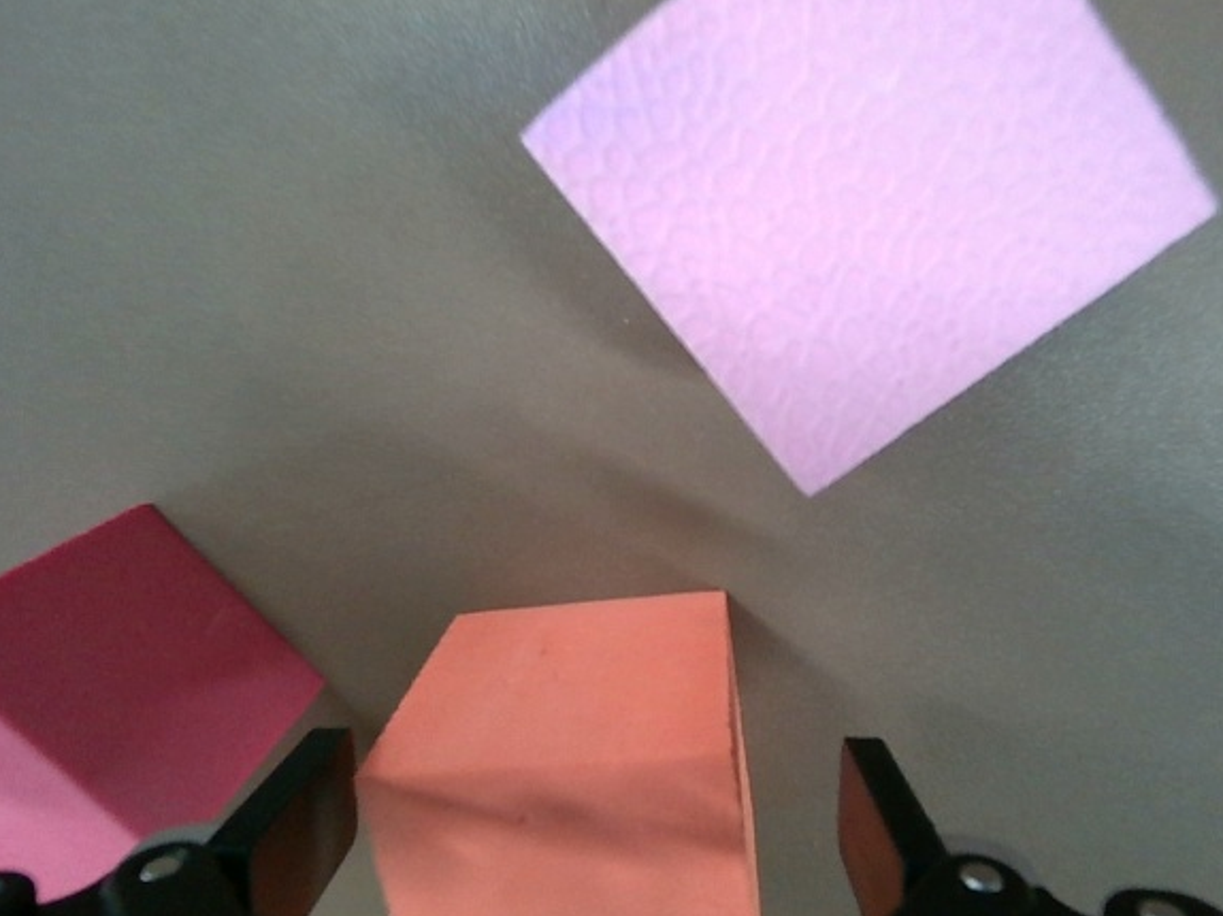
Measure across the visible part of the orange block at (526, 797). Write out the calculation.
True size ≈ 6.2 cm
Endpoints: (365, 812), (747, 777)
Apparent size = √((747 − 365)² + (812 − 777)²) = 384 px
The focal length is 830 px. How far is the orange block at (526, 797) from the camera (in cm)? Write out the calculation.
Depth = focal length × true size / apparent size = 830 × 6.2 / 384 = 13.4 cm
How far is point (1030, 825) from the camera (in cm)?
19.2
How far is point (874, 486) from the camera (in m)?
0.173
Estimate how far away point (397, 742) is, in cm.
14.1
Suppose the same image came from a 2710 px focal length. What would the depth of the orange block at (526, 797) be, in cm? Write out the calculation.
Depth = focal length × true size / apparent size = 2710 × 6.2 / 384 = 43.8 cm
